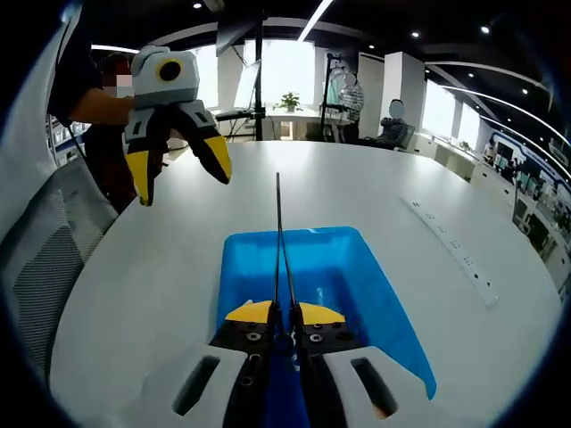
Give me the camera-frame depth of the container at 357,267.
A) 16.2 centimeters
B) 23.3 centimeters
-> A
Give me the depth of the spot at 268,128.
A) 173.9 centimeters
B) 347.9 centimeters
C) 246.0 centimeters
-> C
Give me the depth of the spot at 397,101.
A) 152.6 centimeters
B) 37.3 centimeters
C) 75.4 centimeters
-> A
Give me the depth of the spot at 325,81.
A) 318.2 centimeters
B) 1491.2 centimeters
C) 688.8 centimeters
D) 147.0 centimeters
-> D
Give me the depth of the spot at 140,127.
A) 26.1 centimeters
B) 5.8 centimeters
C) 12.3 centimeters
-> C
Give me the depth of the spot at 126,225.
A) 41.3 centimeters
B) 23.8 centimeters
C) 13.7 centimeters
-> B
